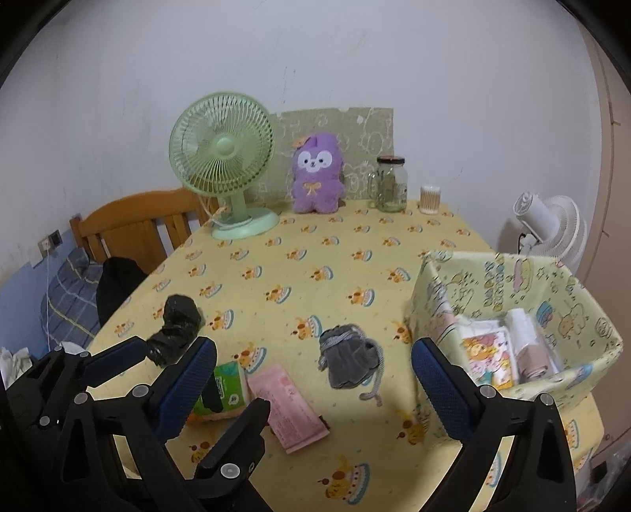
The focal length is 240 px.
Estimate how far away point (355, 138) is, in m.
0.611
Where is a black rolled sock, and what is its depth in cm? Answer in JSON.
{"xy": [178, 329], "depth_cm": 26.4}
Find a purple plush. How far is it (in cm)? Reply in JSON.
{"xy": [318, 179], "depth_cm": 58.2}
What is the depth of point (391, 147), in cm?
61.2
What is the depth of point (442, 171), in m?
0.624
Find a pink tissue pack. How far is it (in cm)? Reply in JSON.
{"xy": [288, 406], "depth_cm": 19.1}
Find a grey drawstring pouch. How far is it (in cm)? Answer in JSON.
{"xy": [349, 360], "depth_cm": 20.5}
